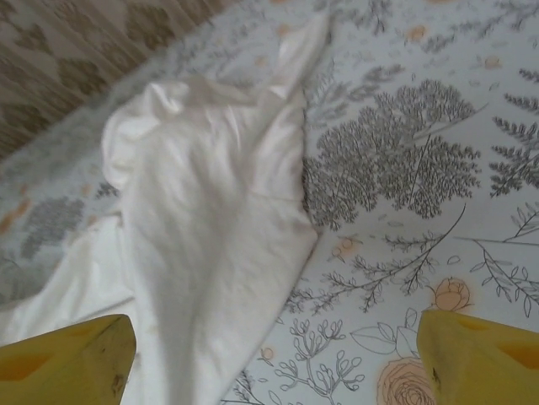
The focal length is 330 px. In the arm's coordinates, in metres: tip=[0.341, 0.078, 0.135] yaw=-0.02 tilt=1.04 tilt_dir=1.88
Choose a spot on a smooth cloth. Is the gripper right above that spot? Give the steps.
Smooth cloth: at (178, 261)
Going straight down, the gripper lands at: (377, 355)
Gap right in the image ≈ -0.110 m
Gap up in the image ≈ 0.061 m
Image right, in the arm's axes = (cos(yaw), sin(yaw)) = (cos(-0.02), sin(-0.02)) = (1.000, -0.020)
Image up, in the arm's axes = (-sin(yaw), cos(yaw)) = (0.020, 1.000)
Move = gap right × image right + gap up × image up = -0.110 × (1.000, -0.020) + 0.061 × (0.020, 1.000) = (-0.109, 0.063) m
Goal = tip + move = (0.341, 0.078) + (-0.109, 0.063) = (0.232, 0.141) m
Length of the move = √((-0.109)² + 0.063²) = 0.126 m
Lined up (within 0.02 m)? 0.126 ≥ 0.02, so no
